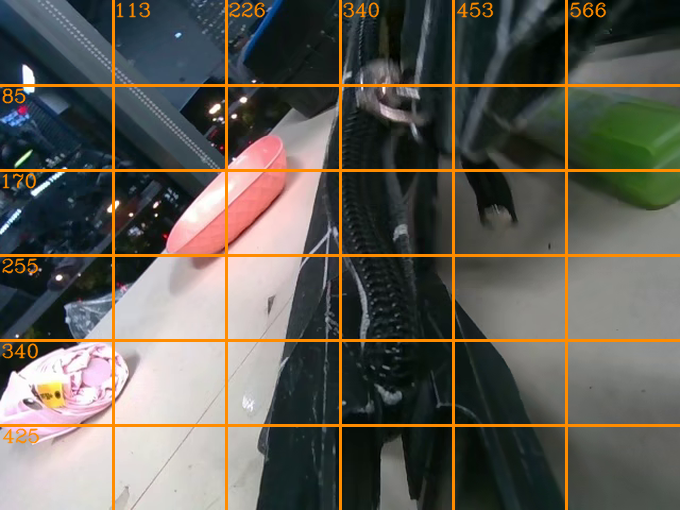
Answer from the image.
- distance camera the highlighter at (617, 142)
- 11.8 cm.
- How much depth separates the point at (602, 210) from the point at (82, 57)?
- 50.1 cm.
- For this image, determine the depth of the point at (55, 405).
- 28.1 cm.
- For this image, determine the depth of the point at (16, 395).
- 30.1 cm.
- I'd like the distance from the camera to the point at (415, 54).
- 7.3 cm.
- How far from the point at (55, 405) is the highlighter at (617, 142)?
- 34.4 cm.
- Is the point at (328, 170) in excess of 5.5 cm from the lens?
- Yes.
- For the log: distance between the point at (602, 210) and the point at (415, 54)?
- 8.2 cm.
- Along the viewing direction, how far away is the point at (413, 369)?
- 6.1 cm.
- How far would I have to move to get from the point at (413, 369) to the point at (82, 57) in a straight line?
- 75.4 cm.
